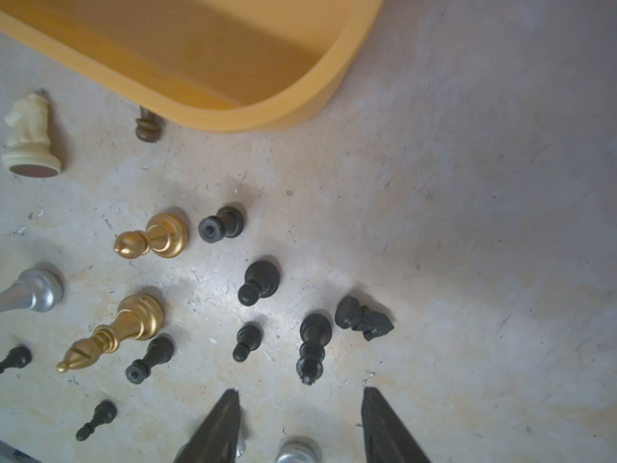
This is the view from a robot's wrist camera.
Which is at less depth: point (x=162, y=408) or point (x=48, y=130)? Point (x=48, y=130).
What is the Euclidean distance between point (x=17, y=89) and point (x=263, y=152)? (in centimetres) 15.9 centimetres.
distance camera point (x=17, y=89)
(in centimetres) 15.7 centimetres.
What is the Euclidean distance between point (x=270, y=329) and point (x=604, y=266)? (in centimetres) 18.0 centimetres.
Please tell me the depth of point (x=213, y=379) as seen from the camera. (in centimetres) 17.4 centimetres.
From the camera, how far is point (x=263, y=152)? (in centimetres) 14.4 centimetres.
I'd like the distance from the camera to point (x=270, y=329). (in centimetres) 16.2 centimetres.
